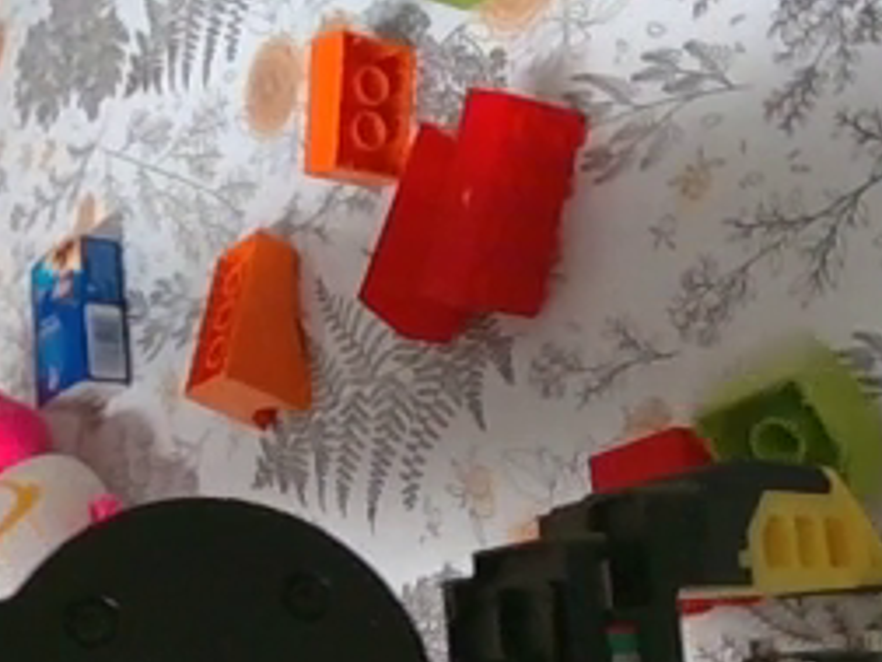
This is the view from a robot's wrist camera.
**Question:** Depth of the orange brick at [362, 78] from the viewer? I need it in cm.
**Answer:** 47 cm.

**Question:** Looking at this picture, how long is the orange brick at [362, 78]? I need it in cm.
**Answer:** 5 cm.

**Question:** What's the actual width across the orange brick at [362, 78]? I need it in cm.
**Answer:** 4 cm.

